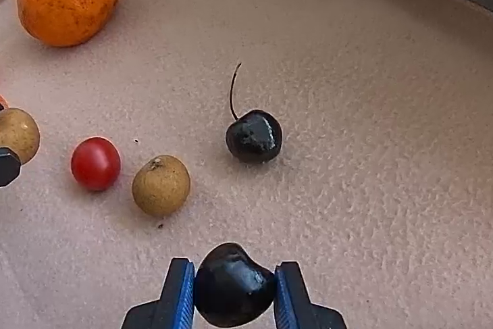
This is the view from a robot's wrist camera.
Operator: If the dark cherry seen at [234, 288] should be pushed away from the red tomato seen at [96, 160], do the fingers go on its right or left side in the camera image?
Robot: left
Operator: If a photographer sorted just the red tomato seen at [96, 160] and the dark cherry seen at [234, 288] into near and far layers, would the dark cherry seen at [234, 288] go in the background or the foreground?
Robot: the foreground
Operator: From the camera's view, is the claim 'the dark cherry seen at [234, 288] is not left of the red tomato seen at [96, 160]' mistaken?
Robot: no
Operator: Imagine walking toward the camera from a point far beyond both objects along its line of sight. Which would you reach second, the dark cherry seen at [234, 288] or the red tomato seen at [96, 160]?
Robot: the dark cherry
